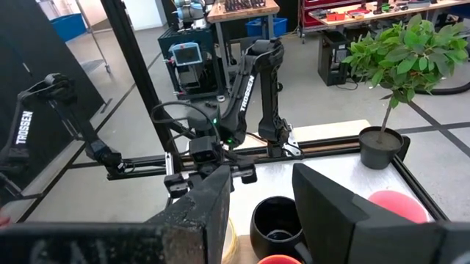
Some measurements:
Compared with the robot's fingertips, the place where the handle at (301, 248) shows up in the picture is lower.
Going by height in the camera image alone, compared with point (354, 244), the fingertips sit higher.
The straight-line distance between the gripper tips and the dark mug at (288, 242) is 291 mm.
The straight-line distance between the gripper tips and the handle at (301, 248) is 304 mm.
